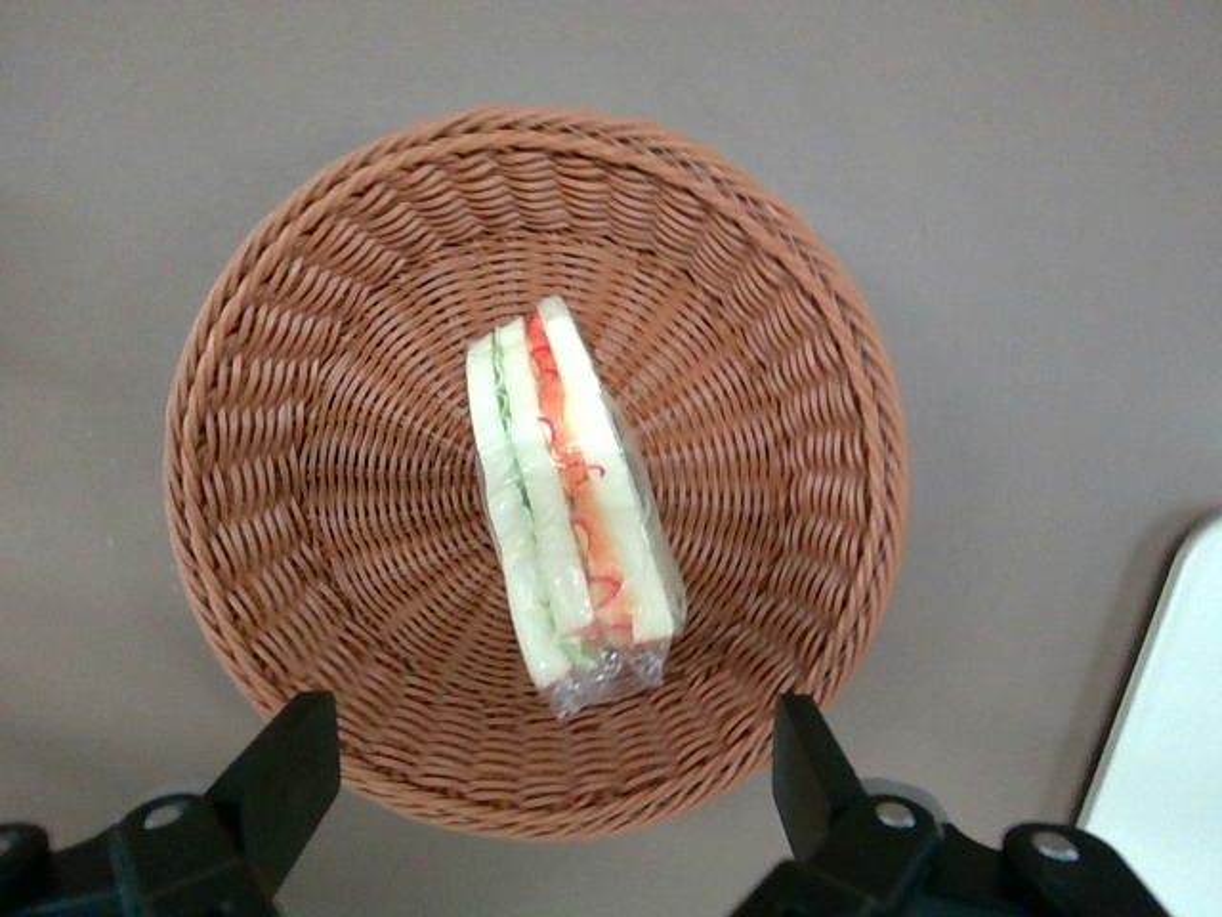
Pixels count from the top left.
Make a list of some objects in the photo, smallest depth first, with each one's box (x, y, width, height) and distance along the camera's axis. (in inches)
wrapped sandwich: [466, 296, 219, 422], 8.9 in
brown wicker basket: [166, 109, 741, 730], 13.2 in
white rectangular object: [1079, 520, 143, 397], 14.5 in

